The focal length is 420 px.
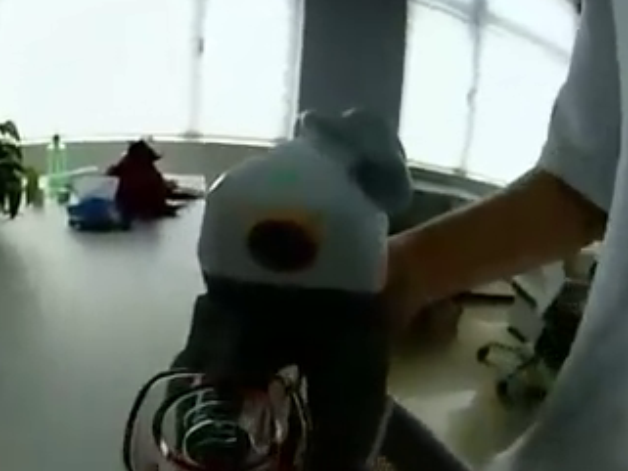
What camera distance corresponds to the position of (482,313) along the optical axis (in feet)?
9.613

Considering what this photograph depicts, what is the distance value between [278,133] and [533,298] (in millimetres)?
1713

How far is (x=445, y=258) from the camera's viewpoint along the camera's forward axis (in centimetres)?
26.5

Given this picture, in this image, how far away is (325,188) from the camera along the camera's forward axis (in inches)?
6.25

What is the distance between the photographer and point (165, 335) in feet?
1.837

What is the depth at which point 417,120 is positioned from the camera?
8.755ft

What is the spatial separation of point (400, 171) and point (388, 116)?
2530 mm

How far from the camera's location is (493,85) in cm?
275.9

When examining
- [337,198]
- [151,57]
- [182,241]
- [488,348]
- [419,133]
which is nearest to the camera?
[337,198]

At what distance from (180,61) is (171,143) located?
50.4 centimetres

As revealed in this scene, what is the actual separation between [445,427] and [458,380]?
42.8cm

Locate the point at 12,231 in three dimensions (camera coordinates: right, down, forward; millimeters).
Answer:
(-782, -42, 890)

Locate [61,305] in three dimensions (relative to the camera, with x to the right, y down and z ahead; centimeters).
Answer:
(-40.8, 10.5, 57.9)

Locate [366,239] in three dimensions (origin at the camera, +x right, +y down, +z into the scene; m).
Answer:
(0.021, 0.001, 0.164)

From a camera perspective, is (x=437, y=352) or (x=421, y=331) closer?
(x=437, y=352)

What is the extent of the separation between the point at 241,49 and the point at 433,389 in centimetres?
212.5

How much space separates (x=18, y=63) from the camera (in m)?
1.861

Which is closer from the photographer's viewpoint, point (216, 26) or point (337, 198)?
point (337, 198)

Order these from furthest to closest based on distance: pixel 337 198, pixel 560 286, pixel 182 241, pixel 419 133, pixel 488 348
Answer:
1. pixel 419 133
2. pixel 488 348
3. pixel 560 286
4. pixel 182 241
5. pixel 337 198

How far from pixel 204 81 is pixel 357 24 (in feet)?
3.262

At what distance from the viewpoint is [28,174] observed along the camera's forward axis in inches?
34.07

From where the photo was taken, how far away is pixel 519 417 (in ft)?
5.888

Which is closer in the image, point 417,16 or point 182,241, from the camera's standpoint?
point 182,241
